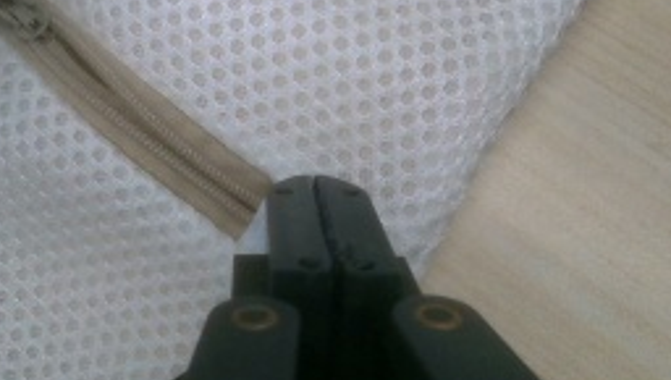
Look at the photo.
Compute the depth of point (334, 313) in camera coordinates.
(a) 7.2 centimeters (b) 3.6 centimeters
a
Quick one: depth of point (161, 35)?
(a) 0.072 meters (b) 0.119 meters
b
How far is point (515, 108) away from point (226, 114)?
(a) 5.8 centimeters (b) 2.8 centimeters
a
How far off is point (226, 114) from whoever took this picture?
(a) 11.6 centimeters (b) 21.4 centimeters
a
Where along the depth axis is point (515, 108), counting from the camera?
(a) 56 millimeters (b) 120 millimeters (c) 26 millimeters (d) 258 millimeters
b
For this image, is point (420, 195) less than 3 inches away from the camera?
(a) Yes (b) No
b
